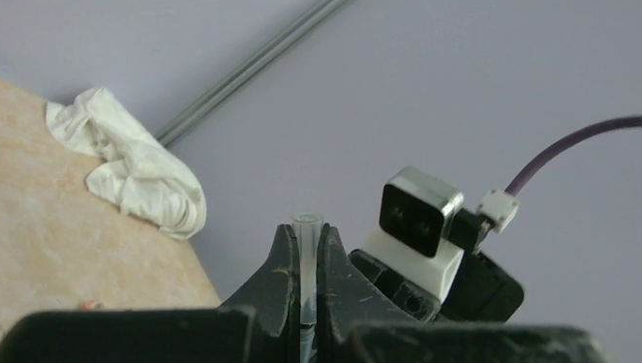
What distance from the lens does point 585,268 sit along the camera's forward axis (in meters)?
0.613

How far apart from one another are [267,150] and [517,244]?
46.8 cm

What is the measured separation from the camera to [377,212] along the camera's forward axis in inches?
28.64

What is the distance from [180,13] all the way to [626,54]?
0.715m

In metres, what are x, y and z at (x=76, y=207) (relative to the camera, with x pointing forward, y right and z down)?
(0.519, -0.310, 0.033)

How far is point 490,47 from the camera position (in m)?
0.734

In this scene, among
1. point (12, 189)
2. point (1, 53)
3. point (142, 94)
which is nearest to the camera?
point (12, 189)

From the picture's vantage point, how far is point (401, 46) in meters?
0.787

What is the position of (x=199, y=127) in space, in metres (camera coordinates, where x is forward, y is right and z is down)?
(0.877, -0.256, -0.114)

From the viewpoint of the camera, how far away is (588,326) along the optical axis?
59.6cm

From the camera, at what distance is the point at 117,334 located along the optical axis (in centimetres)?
3.3

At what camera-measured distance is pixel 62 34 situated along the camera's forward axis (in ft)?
1.931

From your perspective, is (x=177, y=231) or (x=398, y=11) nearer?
(x=177, y=231)

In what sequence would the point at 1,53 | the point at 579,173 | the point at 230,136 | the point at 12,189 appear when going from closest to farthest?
the point at 12,189 → the point at 1,53 → the point at 579,173 → the point at 230,136

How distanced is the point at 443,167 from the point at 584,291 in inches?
10.67

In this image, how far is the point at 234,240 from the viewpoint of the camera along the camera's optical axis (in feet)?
2.592

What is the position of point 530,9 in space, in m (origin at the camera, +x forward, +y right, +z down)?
(0.728, 0.362, -0.299)

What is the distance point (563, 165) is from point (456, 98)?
200 mm

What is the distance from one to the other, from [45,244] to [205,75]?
486 mm

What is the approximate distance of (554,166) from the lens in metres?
0.658

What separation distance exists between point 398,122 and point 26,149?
56.6 centimetres

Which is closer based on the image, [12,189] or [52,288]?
[52,288]

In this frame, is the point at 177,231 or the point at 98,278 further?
the point at 177,231
